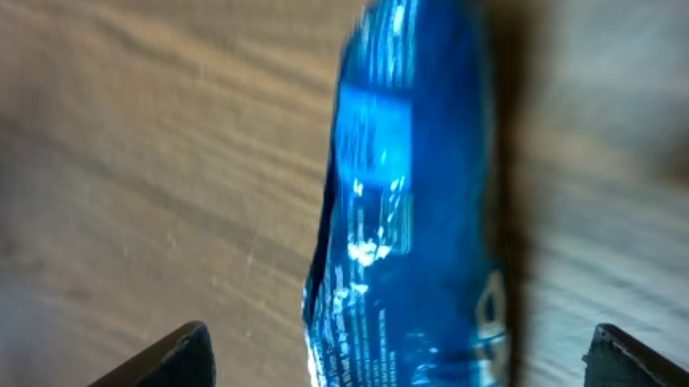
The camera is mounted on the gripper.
Which is the more faraway one, the point at (19,159) or the point at (627,203)? Answer in a sentence.
=> Comparing the point at (19,159) with the point at (627,203), the object at greater depth is the point at (19,159).
Which is the more faraway one, the point at (107,191) or the point at (284,148)? Answer in a sentence.
=> Comparing the point at (107,191) with the point at (284,148), the object at greater depth is the point at (107,191).
Which is the more faraway one, the point at (551,333) or the point at (665,149)? Answer in a sentence.
=> Comparing the point at (551,333) with the point at (665,149), the object at greater depth is the point at (551,333).
The point at (389,226) is how far from the camera? (Unit: inches) Answer in a sentence.
=> From the look of it, the point at (389,226) is 4.6 in from the camera.
How far is the point at (19,159) located from the point at (389,226)? (Unit: inches) Answer in a sentence.
=> Measured point to point, the point at (19,159) and the point at (389,226) are 10.7 in apart.
If I drew a straight line from the point at (284,148) to the point at (627,203), how long would it be? (Unit: inches) Answer in a sentence.
=> A string stretched from the point at (284,148) to the point at (627,203) would measure 4.3 in.
